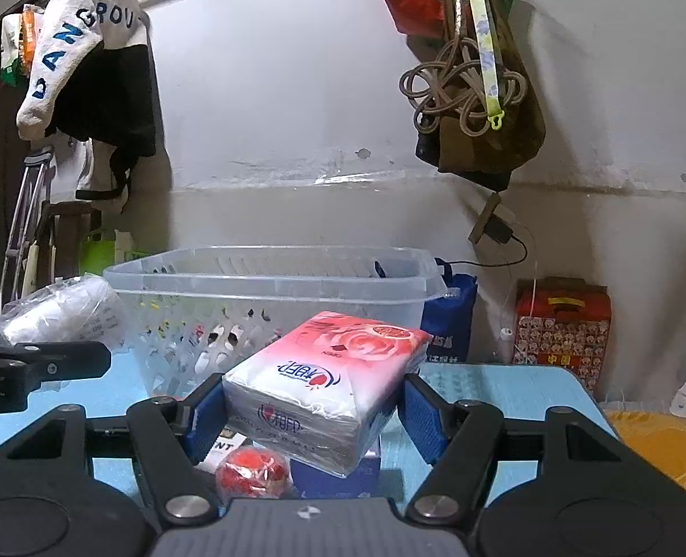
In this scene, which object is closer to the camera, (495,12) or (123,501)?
(123,501)

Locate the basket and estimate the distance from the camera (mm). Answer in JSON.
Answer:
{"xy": [275, 294], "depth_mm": 285}

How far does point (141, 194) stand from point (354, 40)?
2.748 feet

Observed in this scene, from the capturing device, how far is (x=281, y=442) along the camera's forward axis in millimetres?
116

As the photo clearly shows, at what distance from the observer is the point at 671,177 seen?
2.818 ft

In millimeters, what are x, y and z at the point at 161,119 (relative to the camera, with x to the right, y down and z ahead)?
(-584, -522, 1225)

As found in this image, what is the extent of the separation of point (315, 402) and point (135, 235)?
1399 mm

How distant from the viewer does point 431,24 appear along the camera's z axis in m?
0.84

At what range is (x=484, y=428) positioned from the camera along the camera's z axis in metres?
0.08

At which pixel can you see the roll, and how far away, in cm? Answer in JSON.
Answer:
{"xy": [59, 314], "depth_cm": 17.7}

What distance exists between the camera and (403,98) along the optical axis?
103.4cm

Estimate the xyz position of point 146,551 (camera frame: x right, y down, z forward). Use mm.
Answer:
(-25, 36, 42)

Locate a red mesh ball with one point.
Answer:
(252, 473)

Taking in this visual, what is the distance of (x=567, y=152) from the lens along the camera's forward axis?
0.94 meters

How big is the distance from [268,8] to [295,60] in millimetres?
214

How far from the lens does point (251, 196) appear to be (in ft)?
3.88

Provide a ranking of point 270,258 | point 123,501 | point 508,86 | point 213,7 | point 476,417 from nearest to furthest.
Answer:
1. point 123,501
2. point 476,417
3. point 270,258
4. point 508,86
5. point 213,7

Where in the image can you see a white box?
[224,447]

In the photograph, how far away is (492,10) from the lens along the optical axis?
0.70 meters

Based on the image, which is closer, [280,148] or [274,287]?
[274,287]

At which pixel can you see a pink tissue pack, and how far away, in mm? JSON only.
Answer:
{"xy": [323, 376], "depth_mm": 122}

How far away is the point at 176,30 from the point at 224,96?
34.5 cm
